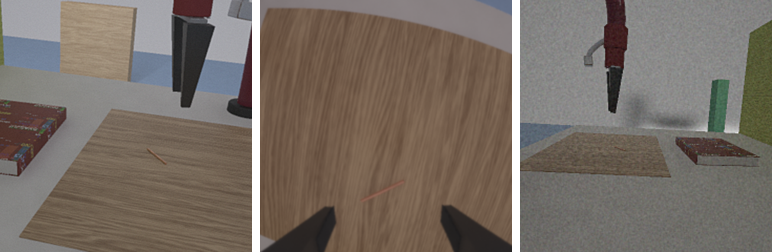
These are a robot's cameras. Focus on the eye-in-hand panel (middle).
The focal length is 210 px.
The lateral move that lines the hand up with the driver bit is 6 millimeters left.
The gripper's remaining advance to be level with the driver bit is 102 millimeters.
